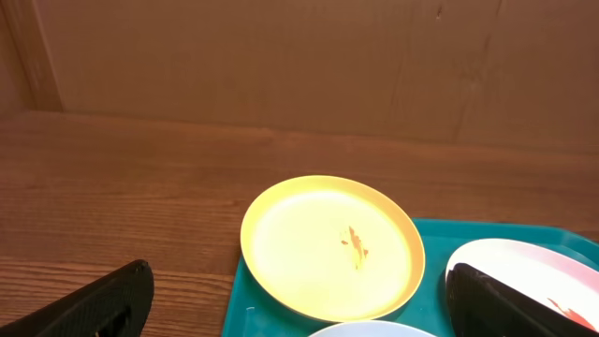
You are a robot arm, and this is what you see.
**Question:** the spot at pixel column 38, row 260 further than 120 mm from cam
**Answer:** yes

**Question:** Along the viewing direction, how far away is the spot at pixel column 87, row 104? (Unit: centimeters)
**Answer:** 59.3 cm

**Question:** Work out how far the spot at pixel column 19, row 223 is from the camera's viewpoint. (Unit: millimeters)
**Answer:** 330 mm

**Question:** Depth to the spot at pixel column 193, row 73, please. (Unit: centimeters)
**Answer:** 56.0 cm

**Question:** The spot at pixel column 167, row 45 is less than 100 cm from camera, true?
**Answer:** yes

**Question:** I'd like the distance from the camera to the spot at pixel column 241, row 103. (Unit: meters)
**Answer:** 0.587 m

